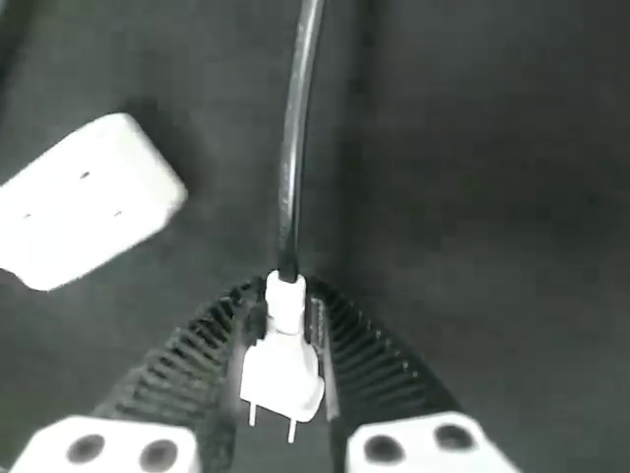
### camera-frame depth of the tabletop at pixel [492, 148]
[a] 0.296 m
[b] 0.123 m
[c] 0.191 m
b

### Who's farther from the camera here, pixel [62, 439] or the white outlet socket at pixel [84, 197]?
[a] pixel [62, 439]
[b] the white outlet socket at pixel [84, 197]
b

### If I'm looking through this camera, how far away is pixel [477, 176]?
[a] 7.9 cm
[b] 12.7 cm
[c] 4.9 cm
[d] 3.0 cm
b

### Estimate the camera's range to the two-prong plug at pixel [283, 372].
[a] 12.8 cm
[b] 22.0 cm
a

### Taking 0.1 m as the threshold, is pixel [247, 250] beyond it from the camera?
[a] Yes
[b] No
a

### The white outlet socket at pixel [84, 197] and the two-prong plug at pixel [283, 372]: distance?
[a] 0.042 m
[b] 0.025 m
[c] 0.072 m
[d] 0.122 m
c

